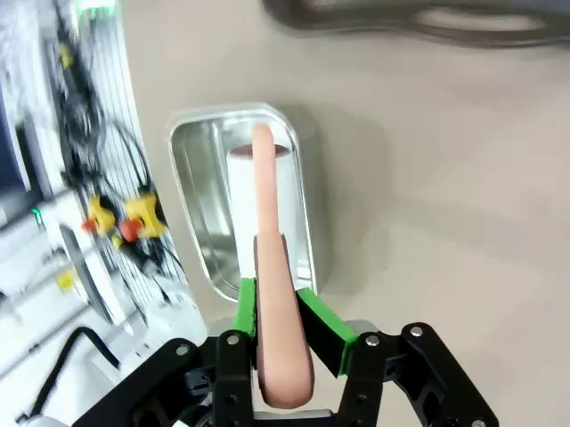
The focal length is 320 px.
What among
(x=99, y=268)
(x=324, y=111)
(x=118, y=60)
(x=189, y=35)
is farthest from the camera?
(x=99, y=268)

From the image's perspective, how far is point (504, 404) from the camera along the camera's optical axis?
0.899 feet

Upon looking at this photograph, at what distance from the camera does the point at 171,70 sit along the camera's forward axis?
0.985ft

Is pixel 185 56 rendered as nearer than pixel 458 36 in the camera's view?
No

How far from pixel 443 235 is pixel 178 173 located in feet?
0.762

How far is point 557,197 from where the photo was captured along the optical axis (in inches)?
6.95

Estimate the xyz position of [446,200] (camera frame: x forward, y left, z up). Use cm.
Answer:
(22.7, -12.3, 1.3)

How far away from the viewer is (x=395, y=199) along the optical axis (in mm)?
248

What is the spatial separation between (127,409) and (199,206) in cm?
24.3

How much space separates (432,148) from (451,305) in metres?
0.147

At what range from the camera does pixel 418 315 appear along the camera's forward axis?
285mm

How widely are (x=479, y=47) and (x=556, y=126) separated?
0.250 ft

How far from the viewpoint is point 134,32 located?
301 mm

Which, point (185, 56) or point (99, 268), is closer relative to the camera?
point (185, 56)

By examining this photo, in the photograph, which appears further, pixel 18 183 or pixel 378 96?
pixel 18 183

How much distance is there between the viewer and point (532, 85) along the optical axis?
0.514ft

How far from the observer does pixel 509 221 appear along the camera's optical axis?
0.205 metres

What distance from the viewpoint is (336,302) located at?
0.330 meters

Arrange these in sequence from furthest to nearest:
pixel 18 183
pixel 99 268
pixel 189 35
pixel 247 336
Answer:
pixel 99 268 > pixel 18 183 > pixel 189 35 > pixel 247 336

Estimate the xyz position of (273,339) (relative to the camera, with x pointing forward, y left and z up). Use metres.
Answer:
(0.105, 0.004, -0.042)

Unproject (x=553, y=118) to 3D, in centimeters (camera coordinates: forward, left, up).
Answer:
(15.7, -18.2, 6.7)

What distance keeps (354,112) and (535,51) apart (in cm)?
14.6

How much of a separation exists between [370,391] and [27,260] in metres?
1.631
